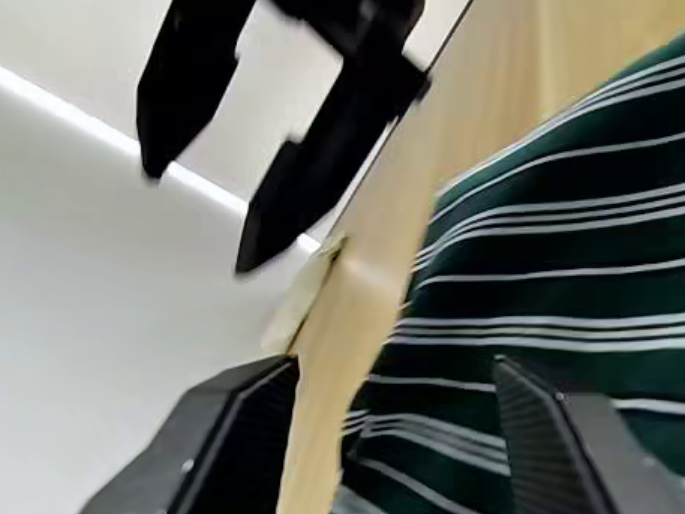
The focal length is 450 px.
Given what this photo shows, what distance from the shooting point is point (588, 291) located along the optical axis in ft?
0.456

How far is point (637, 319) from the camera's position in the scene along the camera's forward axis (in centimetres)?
11.7

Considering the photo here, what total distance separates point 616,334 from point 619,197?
54mm

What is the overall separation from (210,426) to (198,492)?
0.035ft

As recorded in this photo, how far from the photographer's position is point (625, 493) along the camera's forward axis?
50 millimetres

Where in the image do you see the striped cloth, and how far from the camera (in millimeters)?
[681, 313], 106 millimeters

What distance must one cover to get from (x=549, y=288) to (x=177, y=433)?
5.29 inches

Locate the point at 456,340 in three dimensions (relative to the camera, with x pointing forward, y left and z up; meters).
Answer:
(0.189, -0.049, -0.036)

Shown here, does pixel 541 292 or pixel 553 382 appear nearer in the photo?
pixel 553 382

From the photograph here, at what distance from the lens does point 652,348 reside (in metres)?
0.107

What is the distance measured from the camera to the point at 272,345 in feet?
2.395

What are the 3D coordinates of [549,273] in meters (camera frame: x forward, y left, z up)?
(0.159, -0.075, -0.006)

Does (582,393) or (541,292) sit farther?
(541,292)

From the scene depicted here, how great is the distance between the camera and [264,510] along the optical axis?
76mm

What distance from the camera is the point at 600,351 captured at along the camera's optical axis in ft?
0.400

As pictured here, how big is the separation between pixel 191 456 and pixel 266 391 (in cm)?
2.0

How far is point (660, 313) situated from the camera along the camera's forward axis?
0.111 meters

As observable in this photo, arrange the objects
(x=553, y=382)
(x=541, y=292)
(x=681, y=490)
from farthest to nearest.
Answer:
(x=541, y=292), (x=553, y=382), (x=681, y=490)
